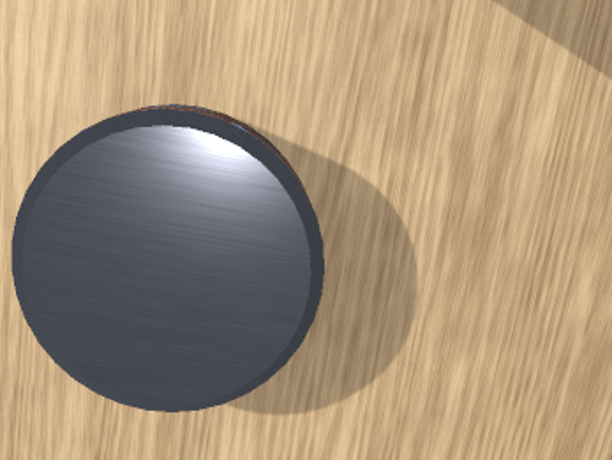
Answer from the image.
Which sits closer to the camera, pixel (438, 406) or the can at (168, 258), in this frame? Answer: Looks like the can at (168, 258).
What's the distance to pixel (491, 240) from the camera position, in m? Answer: I'd say 0.240 m.
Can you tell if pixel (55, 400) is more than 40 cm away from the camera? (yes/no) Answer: no
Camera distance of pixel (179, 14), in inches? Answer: It's 8.7 in away.
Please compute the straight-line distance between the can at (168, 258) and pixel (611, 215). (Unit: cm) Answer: I get 13.8 cm.
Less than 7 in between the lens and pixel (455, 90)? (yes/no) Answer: no
